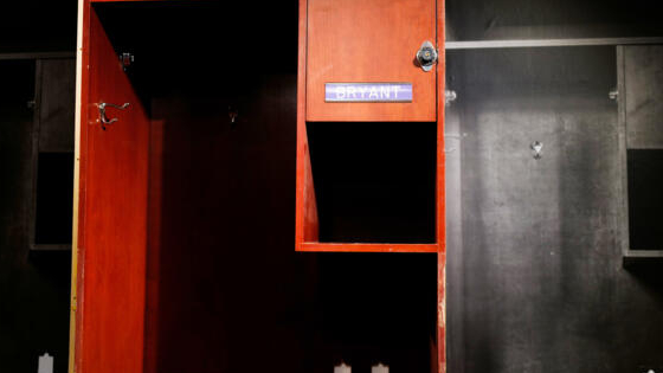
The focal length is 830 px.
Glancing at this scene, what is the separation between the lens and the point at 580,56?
355cm

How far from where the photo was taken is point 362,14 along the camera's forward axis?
253cm

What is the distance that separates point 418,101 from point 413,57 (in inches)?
5.3

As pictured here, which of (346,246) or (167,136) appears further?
(167,136)

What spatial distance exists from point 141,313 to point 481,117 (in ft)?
5.34

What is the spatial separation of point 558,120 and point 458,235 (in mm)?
640

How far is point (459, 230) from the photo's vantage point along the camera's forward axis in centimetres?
359

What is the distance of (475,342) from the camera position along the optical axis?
357cm

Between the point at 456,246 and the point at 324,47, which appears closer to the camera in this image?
the point at 324,47

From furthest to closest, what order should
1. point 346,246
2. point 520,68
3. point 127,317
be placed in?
point 520,68, point 127,317, point 346,246

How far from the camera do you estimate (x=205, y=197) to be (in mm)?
3240

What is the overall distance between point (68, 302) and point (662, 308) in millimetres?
2513

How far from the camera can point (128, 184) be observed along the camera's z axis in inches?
117

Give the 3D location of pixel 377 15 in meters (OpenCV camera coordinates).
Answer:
(0.14, -0.52, 2.53)

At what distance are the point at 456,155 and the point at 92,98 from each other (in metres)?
1.65

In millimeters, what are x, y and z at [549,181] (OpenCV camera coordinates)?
(915, -23, 3581)

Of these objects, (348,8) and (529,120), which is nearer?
(348,8)

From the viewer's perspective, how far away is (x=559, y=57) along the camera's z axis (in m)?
3.56

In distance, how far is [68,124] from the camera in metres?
3.44

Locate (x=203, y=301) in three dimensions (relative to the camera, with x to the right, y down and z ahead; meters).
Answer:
(-0.50, 0.44, 3.21)

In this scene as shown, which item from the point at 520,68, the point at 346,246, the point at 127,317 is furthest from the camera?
the point at 520,68

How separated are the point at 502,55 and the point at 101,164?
1.79 m

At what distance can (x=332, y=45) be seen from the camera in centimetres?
253
